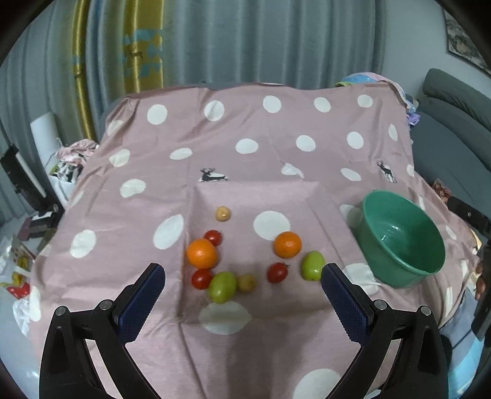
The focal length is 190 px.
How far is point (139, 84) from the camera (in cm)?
68.2
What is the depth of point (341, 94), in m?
0.58
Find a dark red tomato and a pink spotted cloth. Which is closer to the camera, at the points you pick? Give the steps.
Dark red tomato: at (276, 273), depth: about 24.9 cm
Pink spotted cloth: at (292, 160), depth: about 52.7 cm
Depths: 24.9 < 52.7
Closer to the camera: dark red tomato
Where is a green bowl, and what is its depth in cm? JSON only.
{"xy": [401, 244], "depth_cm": 29.7}
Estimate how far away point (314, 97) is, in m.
0.59
